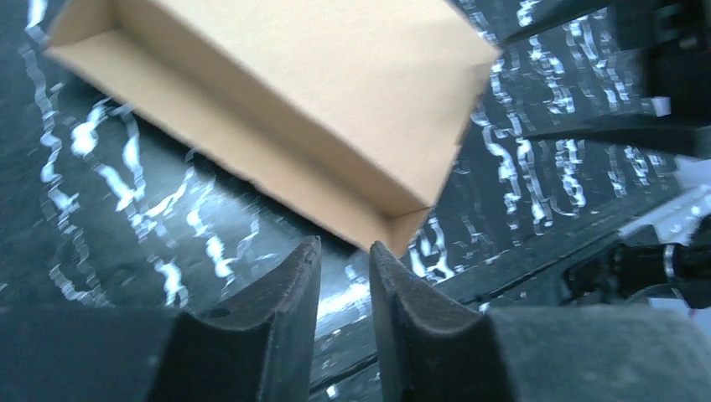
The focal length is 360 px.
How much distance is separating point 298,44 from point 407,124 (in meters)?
0.097

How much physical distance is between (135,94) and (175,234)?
9.7 cm

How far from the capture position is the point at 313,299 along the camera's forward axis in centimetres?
12.1

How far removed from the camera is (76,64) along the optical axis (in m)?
0.222

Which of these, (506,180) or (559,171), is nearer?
(506,180)

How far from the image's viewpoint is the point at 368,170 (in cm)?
26.7

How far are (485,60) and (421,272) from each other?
0.659ft

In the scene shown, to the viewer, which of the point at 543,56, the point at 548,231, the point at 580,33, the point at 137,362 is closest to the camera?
the point at 137,362

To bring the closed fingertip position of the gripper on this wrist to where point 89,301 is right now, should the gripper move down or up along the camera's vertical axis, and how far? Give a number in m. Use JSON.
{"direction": "down", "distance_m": 0.042}

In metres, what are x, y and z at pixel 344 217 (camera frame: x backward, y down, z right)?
(-0.291, 0.010, -0.004)

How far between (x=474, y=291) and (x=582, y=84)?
1.154 feet

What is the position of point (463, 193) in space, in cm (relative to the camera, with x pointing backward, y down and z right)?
(-36.8, -1.2, 11.6)

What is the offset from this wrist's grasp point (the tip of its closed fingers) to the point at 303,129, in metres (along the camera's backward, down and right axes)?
(-0.108, -0.071, -0.030)

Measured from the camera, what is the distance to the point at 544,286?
39.5 cm

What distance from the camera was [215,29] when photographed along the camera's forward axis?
0.226 metres

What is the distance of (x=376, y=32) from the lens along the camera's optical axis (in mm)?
279

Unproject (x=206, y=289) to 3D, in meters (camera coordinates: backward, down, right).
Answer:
(-0.252, 0.059, -0.099)

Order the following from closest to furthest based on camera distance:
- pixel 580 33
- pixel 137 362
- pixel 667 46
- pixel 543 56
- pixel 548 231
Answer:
pixel 137 362, pixel 667 46, pixel 548 231, pixel 543 56, pixel 580 33

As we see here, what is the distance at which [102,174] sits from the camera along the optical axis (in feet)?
0.782

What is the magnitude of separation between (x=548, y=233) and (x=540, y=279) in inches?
2.16

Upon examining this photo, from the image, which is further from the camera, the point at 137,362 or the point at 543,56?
the point at 543,56

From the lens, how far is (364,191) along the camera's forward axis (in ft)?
0.969

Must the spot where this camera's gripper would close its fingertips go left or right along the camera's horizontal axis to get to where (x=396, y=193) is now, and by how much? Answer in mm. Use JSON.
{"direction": "right", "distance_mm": 38}

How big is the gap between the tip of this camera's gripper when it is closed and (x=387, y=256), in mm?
33

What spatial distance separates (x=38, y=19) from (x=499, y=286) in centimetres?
43.6

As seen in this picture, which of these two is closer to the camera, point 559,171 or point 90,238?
point 90,238

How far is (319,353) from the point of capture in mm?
280
